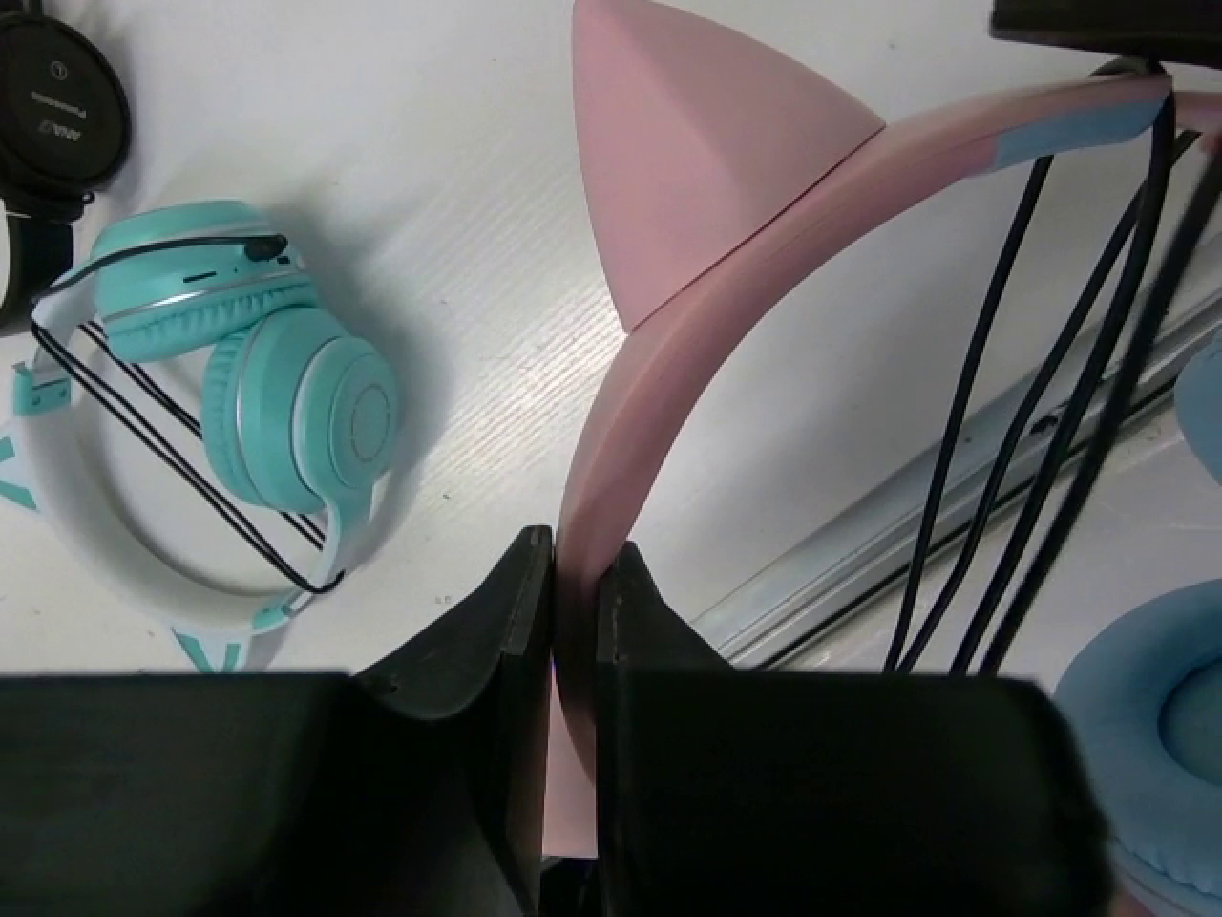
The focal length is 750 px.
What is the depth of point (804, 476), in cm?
33.0
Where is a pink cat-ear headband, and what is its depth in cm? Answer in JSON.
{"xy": [732, 167], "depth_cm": 10.2}
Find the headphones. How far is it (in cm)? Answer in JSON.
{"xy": [298, 421], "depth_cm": 28.4}
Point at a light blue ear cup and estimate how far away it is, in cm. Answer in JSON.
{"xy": [167, 304], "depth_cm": 27.6}
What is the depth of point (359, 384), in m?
0.302
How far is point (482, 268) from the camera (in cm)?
33.2
